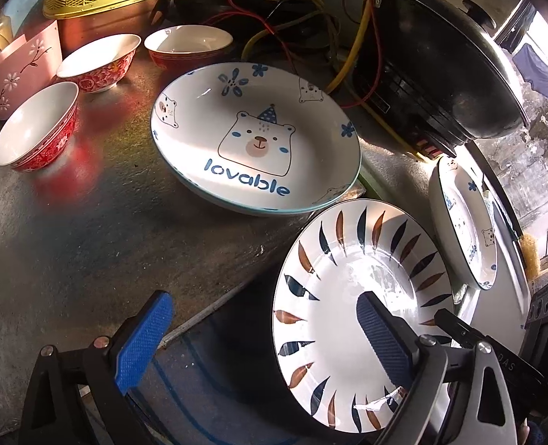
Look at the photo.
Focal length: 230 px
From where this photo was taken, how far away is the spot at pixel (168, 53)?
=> 17.2 centimetres
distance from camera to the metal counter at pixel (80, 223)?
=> 13.7 centimetres
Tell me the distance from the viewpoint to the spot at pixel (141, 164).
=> 17.2 centimetres
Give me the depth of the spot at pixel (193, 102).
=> 19.0 centimetres
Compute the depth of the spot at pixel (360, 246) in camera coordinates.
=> 19.0 centimetres
